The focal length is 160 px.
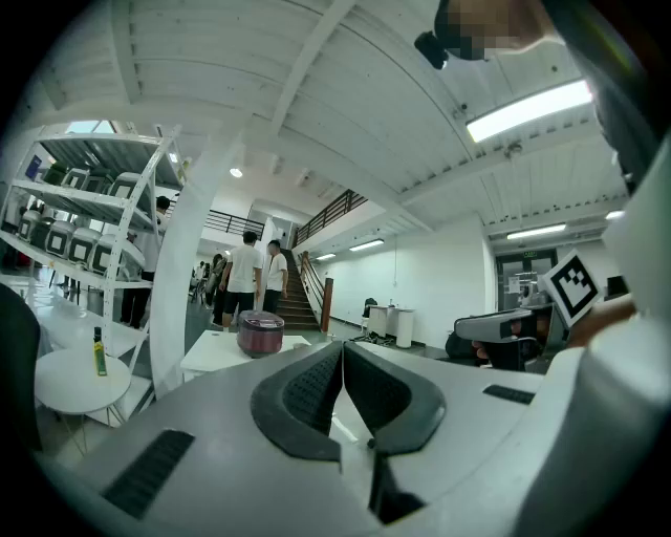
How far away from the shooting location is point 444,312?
8.442ft

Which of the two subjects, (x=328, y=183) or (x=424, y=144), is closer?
(x=424, y=144)

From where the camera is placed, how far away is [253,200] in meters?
6.579

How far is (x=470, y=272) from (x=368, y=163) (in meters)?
2.468

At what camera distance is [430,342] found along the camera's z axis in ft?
8.635

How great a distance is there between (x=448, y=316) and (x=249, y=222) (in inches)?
316.50

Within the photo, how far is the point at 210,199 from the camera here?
1098 mm

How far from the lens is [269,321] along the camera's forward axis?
2.596 feet

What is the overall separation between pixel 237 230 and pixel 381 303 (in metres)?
6.478

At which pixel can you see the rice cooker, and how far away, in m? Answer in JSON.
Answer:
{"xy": [260, 333], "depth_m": 0.712}

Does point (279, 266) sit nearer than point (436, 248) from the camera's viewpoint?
Yes

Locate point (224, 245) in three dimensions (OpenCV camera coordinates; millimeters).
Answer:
(-4909, -850, 5872)

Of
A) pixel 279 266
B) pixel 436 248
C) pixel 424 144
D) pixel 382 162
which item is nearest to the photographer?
pixel 424 144

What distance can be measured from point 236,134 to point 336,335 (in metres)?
3.696

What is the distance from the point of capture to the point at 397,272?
3.663 metres

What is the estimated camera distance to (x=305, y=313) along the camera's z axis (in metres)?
3.876

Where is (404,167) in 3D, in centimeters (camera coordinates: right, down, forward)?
(86.6, -132.3, 183.0)

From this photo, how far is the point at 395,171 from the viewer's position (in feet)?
6.330
